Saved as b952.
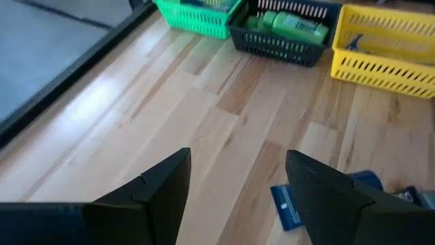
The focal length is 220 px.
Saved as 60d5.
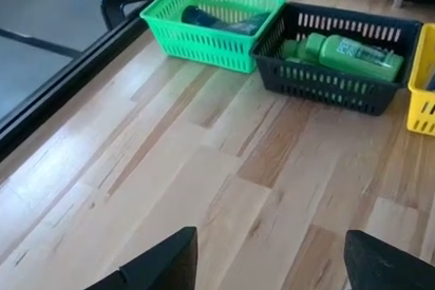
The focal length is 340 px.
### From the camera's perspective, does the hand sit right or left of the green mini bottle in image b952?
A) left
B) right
A

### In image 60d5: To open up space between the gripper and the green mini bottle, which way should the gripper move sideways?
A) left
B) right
A

